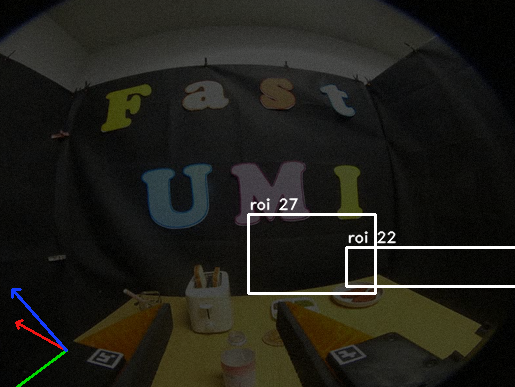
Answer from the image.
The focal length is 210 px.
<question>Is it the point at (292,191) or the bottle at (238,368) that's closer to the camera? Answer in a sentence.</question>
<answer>The bottle at (238,368) is in front.</answer>
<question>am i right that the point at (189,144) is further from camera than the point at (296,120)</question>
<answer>No.</answer>
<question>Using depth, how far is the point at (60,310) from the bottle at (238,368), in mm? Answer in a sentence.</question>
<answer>That's roughly 1005 millimetres.</answer>
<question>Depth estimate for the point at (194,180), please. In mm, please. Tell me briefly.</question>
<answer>905 millimetres.</answer>
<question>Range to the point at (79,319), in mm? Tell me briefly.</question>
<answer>Roughly 624 millimetres from the viewpoint.</answer>
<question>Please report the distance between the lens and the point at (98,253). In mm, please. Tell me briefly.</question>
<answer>Looks like 743 millimetres.</answer>
